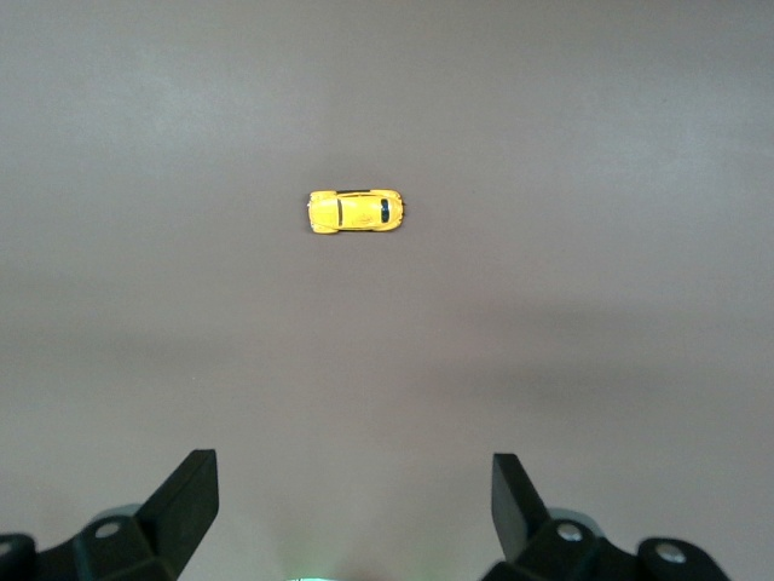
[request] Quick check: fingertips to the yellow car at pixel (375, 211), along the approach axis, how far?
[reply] Around 36 cm forward.
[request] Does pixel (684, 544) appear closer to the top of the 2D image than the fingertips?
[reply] No.
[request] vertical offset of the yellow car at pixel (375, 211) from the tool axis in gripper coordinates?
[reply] Go 11 cm up.
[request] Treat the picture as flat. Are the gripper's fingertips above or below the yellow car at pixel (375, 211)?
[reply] In the picture, the gripper's fingertips are below the yellow car at pixel (375, 211).
